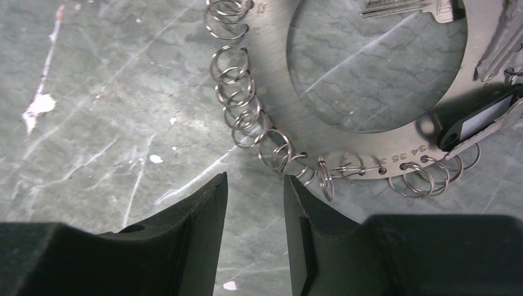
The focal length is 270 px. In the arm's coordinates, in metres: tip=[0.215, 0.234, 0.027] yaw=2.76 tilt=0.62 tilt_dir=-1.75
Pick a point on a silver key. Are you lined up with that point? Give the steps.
Silver key: pixel (506, 121)
Going straight down, the gripper lands at: (261, 169)
Offset right in the image ≈ 0.131 m
Offset up in the image ≈ 0.032 m
Image right, in the arm's axes = (cos(yaw), sin(yaw)) = (cos(2.76), sin(2.76)) = (-0.928, 0.372)
Image up, in the arm's axes = (-sin(yaw), cos(yaw)) = (-0.372, -0.928)
Move = offset right · image right + offset up · image up = 0.131 · (-0.928, 0.372) + 0.032 · (-0.372, -0.928) = (-0.133, 0.019) m
Goal = tip + move = (0.215, 0.234) + (-0.133, 0.019) = (0.082, 0.253) m
Distance to move = √((-0.133)² + 0.019²) = 0.134 m
Lined up (within 0.02 m)? 0.134 ≥ 0.02, so no
